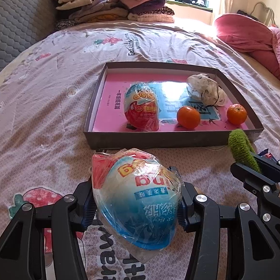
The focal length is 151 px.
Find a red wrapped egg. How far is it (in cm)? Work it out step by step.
Position in the image: (141, 110)
Endpoints: (123, 107), (158, 107)
Size in pixels = 158 - 123 = 35 px
True size ≈ 4.9 cm
Distance from the camera = focal length × true size / size in pixels = 151 × 4.9 / 35 = 21.1 cm
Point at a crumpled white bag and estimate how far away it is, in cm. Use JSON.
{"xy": [206, 88], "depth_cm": 23.7}
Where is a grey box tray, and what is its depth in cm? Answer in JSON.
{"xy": [163, 140], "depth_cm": 20.1}
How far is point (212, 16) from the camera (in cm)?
196.6
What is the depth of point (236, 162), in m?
0.126
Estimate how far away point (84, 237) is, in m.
0.127
